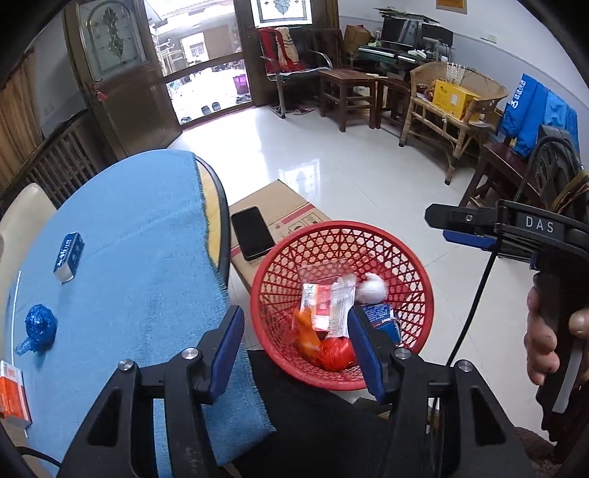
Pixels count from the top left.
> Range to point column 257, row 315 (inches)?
10.3 inches
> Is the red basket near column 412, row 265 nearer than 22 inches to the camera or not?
yes
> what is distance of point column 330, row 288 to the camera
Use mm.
372 millimetres
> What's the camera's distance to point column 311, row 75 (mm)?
1546 millimetres
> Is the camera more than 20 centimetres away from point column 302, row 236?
yes
